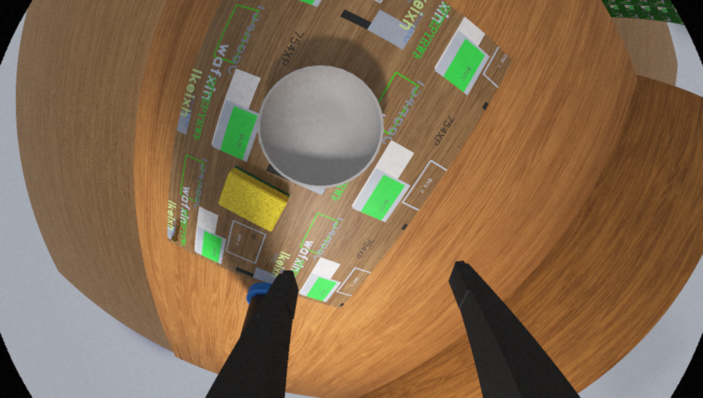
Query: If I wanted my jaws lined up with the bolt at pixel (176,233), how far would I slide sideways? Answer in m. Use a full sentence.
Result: The lateral offset of the bolt at pixel (176,233) from the gripper fingertips is 0.313 m left.
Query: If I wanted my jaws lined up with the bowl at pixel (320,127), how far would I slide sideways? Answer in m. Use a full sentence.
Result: The lateral offset of the bowl at pixel (320,127) from the gripper fingertips is 0.044 m left.
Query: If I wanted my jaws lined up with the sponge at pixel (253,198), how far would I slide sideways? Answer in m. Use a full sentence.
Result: The lateral offset of the sponge at pixel (253,198) from the gripper fingertips is 0.135 m left.
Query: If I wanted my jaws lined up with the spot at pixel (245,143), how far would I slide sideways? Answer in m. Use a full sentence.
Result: The lateral offset of the spot at pixel (245,143) from the gripper fingertips is 0.143 m left.
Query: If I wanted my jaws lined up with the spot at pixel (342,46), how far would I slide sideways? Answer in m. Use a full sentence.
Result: The lateral offset of the spot at pixel (342,46) from the gripper fingertips is 0.017 m left.
